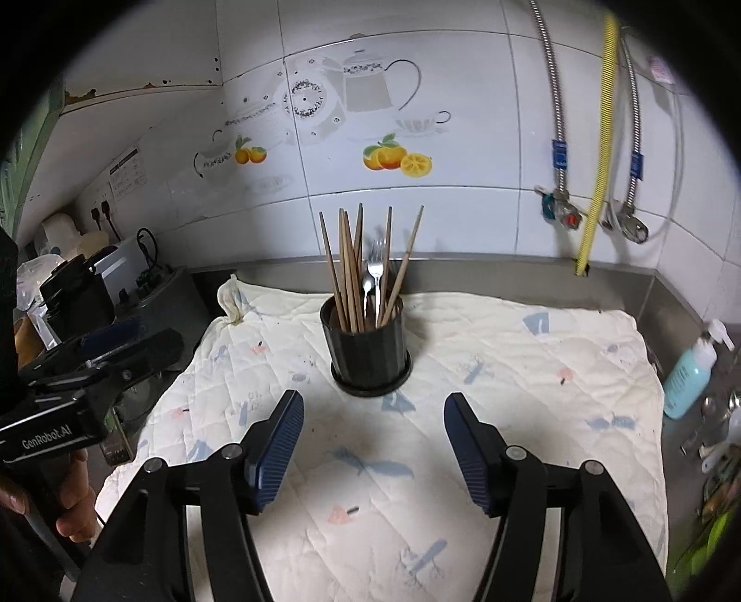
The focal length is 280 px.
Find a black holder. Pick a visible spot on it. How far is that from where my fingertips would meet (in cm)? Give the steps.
Where the fingertips would meet: pixel (374, 397), depth ≈ 12.9 cm
Black holder: pixel (371, 362), depth ≈ 33.4 cm
Ahead = object depth − fingertip depth = 33.4 − 12.9 = 20.5 cm
Right of the fingertips ≈ -0.2 cm
Down from the fingertips ≈ 1.5 cm
Total distance = √(ahead² + right² + down²) = √(20.5² + (-0.2)² + 1.5²) = 20.6 cm
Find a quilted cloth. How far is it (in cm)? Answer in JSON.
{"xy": [374, 515], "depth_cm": 23.9}
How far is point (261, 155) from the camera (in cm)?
38.7
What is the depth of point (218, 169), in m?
0.409
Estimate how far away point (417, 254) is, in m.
0.437
